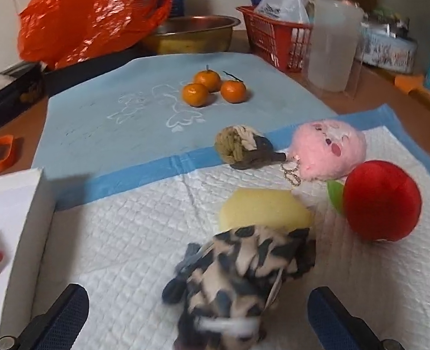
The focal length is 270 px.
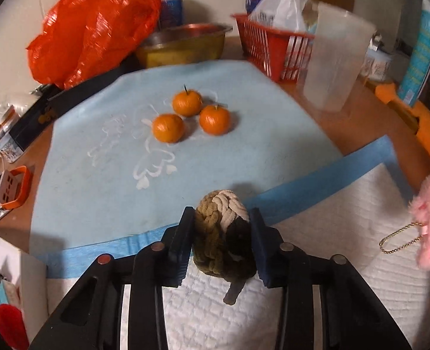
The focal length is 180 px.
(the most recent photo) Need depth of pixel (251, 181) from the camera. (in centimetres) Roughly 15.7 cm from the viewpoint.
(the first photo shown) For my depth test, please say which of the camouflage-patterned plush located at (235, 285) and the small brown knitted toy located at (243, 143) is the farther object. The small brown knitted toy is more distant.
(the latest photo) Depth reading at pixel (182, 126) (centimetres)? Pixel (182, 126) sits about 17.7 cm away.
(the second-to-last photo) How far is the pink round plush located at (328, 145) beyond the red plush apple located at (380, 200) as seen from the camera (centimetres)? 5.3 cm.
